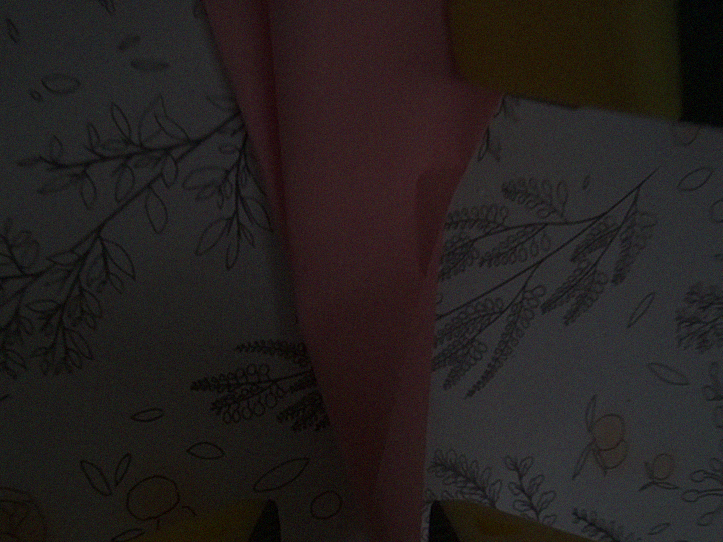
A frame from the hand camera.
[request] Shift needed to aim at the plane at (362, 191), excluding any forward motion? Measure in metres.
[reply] 0.001 m right; 0.049 m up
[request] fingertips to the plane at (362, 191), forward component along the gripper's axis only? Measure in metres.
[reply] 0.030 m
